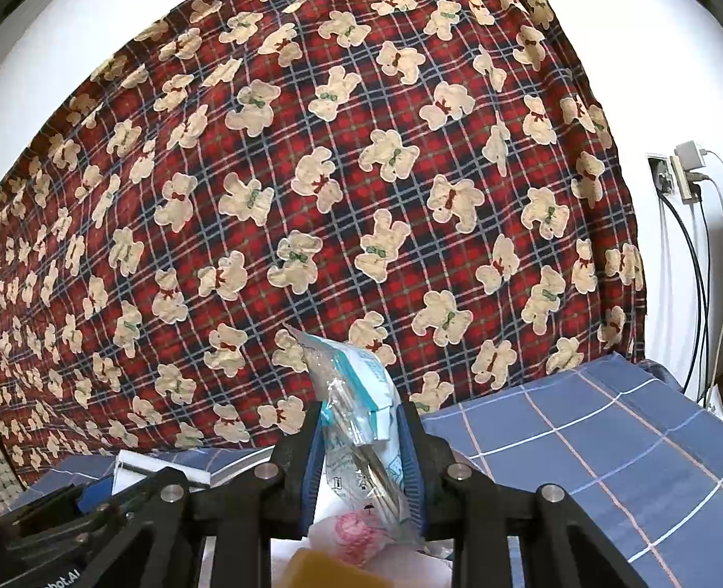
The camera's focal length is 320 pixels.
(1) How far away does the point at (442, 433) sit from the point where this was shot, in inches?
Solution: 13.5
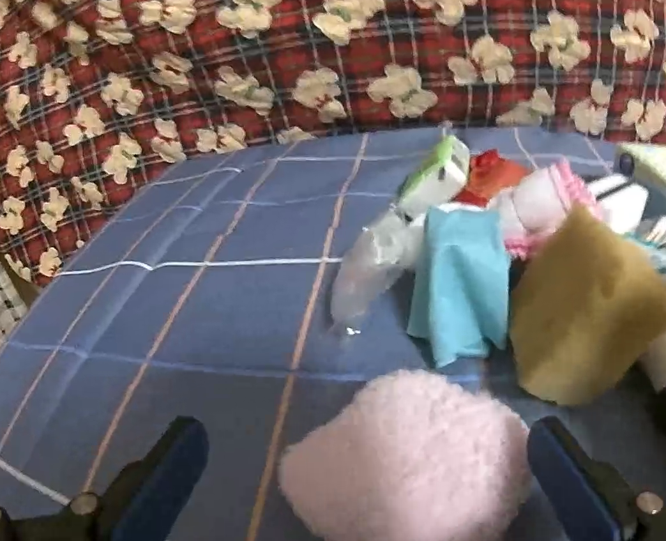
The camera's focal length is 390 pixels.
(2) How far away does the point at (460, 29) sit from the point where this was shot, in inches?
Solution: 14.0
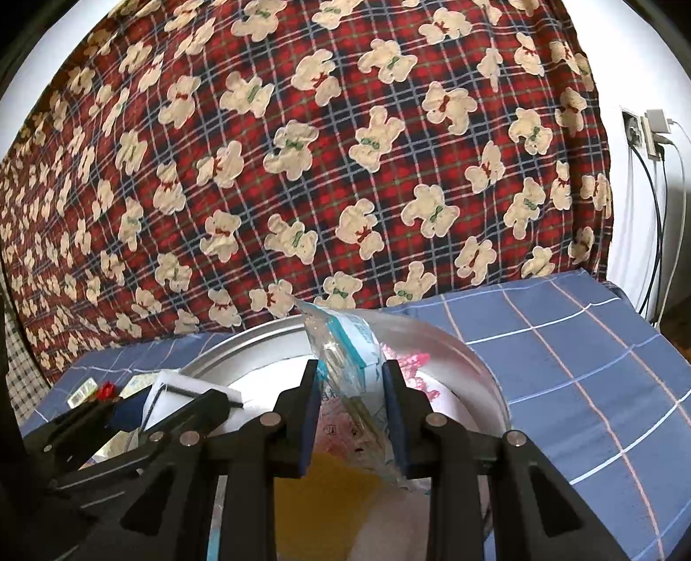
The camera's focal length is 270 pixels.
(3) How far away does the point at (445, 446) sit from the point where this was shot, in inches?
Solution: 2.4
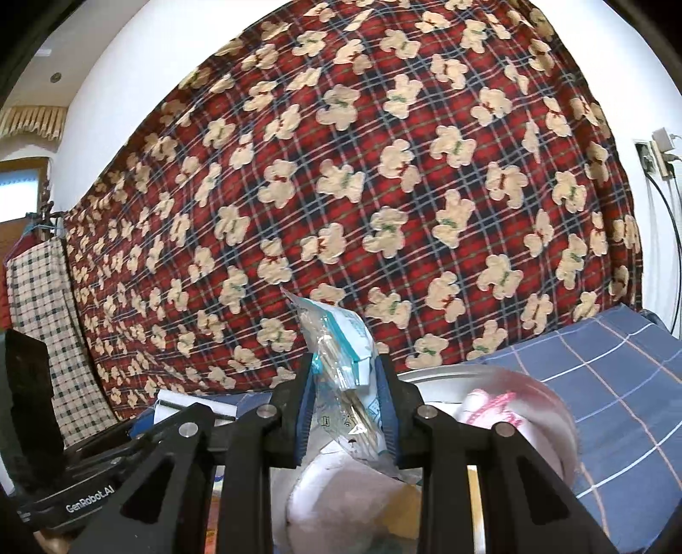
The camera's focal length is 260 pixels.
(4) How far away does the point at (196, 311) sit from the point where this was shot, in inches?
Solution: 18.6
